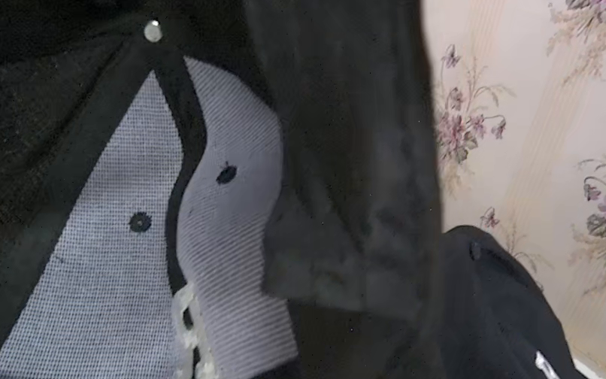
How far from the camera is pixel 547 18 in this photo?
505 mm

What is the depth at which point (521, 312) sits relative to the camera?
1.369 feet

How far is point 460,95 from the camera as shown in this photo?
602 millimetres

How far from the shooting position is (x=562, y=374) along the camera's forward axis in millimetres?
404

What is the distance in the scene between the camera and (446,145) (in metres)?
0.636

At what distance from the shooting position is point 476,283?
383mm
